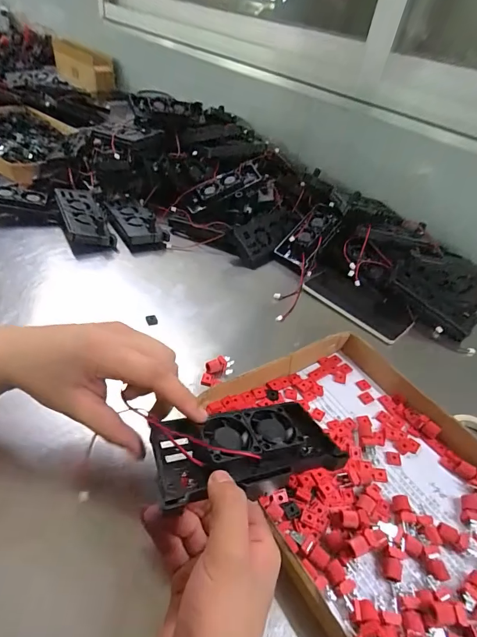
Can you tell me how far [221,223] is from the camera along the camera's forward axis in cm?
63.2

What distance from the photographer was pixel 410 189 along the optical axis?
0.762 m

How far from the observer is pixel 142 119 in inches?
28.49

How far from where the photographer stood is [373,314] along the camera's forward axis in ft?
1.869

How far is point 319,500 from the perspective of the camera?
313 millimetres

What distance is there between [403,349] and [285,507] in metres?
0.357

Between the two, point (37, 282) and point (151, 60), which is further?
point (151, 60)

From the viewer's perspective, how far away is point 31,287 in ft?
1.625

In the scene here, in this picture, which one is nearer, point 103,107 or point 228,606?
point 228,606

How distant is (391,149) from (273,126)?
319 millimetres

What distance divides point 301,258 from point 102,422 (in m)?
0.456

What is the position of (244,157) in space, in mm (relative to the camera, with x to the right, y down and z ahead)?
(10, -312, 739)

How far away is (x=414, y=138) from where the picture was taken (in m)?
0.689

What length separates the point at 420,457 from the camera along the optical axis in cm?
36.5

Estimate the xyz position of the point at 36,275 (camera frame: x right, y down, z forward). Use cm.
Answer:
(-28.8, -6.0, 51.6)

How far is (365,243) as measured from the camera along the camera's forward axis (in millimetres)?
631

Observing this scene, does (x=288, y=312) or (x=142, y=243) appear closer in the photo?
(x=288, y=312)

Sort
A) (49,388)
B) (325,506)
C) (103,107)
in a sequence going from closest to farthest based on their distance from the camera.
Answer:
(49,388) < (325,506) < (103,107)

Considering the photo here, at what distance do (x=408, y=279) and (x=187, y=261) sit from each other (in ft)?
1.162

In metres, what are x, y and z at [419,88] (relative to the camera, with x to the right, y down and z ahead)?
(0.308, -0.390, 0.660)

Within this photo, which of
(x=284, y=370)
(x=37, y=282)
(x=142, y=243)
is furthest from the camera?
(x=142, y=243)

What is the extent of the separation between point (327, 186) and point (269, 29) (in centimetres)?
38.9

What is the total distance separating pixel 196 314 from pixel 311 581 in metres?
0.348
